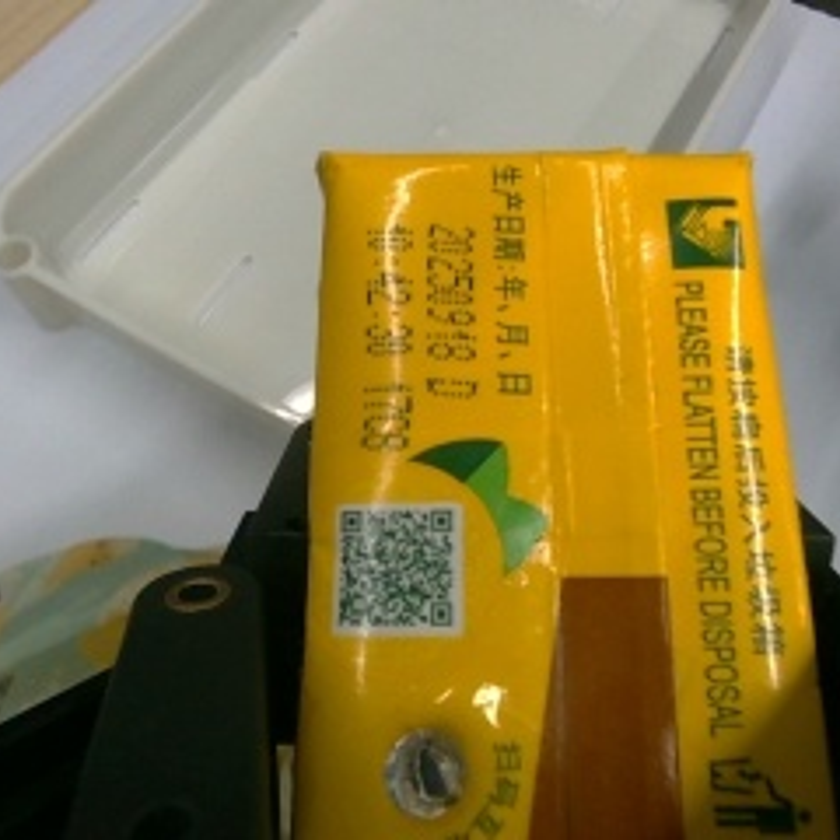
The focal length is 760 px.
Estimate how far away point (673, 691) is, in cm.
6.9
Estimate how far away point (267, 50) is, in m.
0.347
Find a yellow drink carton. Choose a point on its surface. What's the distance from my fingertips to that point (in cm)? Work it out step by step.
Where the fingertips would meet: pixel (502, 470), depth ~ 11.4 cm
Yellow drink carton: pixel (544, 474), depth ~ 7.4 cm
Ahead = object depth - fingertip depth = 7.4 - 11.4 = -4.0 cm
Right of the fingertips ~ 0.1 cm
Down from the fingertips ~ -0.2 cm
Straight-line distance = sqrt(ahead**2 + right**2 + down**2) = sqrt((-4.0)**2 + 0.1**2 + (-0.2)**2) = 4.0 cm
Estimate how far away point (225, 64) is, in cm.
33.6
